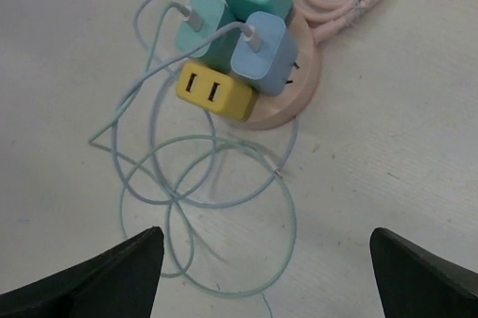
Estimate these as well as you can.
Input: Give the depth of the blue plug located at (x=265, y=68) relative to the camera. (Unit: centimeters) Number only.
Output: 23.4
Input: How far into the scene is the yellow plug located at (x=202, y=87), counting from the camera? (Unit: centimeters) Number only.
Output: 24.1
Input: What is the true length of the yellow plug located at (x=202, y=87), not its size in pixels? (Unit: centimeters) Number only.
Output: 5.4
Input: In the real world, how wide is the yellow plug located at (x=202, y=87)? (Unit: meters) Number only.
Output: 0.024
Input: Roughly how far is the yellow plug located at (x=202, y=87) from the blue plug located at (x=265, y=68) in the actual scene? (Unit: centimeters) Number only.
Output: 4.3
